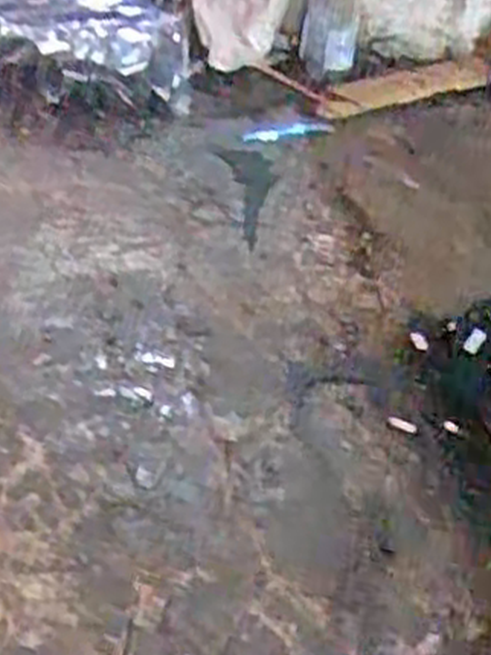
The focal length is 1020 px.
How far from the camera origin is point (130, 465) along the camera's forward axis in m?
0.953

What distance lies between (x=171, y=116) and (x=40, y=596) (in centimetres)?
79.8

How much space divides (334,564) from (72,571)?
230 millimetres

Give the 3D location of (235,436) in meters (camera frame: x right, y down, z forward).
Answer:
(-0.010, 0.106, 1.003)

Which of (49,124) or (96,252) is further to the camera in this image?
(49,124)

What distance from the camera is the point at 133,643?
83.5 cm

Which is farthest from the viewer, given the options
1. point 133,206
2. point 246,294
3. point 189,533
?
point 133,206

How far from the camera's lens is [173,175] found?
139.2cm

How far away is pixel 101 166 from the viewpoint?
1359 mm

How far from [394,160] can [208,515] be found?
666 millimetres

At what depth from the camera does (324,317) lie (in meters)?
1.155

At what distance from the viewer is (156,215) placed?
4.282 feet

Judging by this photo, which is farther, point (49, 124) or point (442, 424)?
point (49, 124)

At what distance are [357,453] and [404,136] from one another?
1.797 ft

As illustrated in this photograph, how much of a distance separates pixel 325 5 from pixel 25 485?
37.22 inches

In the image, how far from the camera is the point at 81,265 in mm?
1185

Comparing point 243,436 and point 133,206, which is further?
point 133,206

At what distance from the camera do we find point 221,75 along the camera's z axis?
4.862ft

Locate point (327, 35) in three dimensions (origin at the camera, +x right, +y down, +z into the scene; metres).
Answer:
(0.127, -0.456, 1.584)

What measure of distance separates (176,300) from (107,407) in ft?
0.599

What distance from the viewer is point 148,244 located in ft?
4.026

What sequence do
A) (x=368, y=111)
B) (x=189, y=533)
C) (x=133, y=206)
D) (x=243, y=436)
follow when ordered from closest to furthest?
(x=189, y=533)
(x=243, y=436)
(x=133, y=206)
(x=368, y=111)

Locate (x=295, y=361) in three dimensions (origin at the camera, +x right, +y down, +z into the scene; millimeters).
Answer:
(52, 36, 1083)
